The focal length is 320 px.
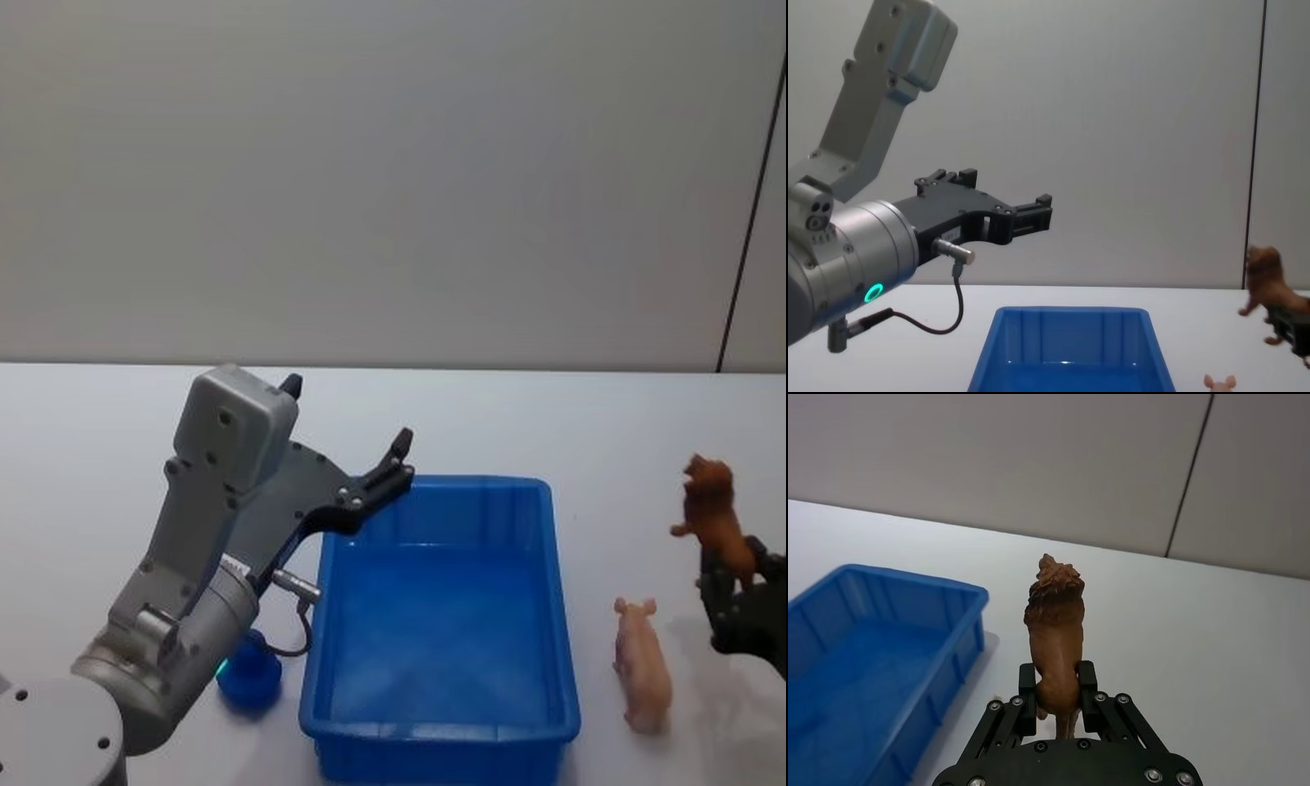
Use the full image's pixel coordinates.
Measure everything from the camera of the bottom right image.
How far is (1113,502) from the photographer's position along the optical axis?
1.649 ft

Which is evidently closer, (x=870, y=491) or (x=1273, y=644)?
(x=1273, y=644)

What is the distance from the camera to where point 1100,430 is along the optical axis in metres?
0.448

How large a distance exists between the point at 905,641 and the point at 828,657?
0.254 ft

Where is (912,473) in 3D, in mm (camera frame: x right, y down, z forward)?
(-240, -207, 566)

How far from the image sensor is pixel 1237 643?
38.2cm

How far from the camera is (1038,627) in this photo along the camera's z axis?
0.172 m

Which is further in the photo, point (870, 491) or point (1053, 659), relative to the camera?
point (870, 491)

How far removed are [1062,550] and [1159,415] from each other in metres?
0.235

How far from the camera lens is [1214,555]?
1.672 feet

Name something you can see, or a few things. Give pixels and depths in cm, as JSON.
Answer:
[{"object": "reddish-brown shaggy doll", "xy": [1056, 628], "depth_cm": 17.0}, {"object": "blue box", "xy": [894, 585], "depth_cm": 35.0}]

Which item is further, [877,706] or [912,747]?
[877,706]

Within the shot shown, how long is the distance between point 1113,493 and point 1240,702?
32.8 centimetres

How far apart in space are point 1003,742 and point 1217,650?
329 mm

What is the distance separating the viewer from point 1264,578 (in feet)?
1.605

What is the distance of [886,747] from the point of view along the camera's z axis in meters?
0.202

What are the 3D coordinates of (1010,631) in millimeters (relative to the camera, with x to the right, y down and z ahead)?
(-45, 49, 387)

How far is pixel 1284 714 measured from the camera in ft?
1.010
